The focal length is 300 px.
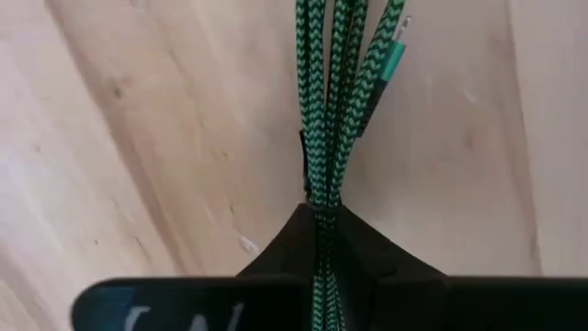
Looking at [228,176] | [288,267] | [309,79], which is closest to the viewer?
[288,267]

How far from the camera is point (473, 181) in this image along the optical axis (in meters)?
0.10

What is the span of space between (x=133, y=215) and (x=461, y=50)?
0.13m

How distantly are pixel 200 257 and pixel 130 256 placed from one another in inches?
1.16

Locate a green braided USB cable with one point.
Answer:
(330, 102)

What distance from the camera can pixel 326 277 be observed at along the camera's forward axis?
10.0cm

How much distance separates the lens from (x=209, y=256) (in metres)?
0.12

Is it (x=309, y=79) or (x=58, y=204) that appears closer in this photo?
(x=309, y=79)

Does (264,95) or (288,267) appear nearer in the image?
(288,267)

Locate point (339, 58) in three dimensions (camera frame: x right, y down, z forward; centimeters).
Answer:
(1.3, -3.3, 8.9)

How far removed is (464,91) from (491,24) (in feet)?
0.07

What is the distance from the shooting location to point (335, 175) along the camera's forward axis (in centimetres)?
9.3

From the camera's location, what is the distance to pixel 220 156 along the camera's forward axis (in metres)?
0.11

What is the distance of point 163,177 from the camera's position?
110 millimetres

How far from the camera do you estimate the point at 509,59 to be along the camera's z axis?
94 mm

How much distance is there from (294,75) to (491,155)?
2.88 inches

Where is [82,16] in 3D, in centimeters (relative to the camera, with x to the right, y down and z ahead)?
(-7.1, -5.0, 9.8)

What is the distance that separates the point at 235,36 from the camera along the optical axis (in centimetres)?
9.7
